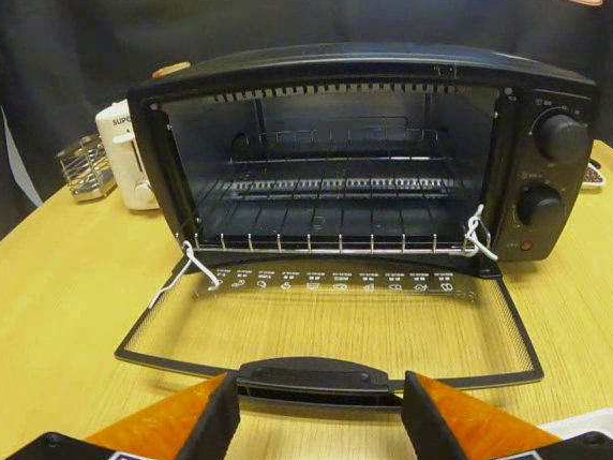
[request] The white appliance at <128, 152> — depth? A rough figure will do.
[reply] approx. 34 cm
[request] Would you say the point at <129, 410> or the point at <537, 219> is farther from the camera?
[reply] the point at <537, 219>
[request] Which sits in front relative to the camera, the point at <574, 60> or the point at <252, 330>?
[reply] the point at <252, 330>
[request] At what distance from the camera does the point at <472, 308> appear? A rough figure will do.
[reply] approx. 23 cm
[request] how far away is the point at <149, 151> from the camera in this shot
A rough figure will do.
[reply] approx. 22 cm
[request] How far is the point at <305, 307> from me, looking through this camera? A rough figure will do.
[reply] approx. 25 cm
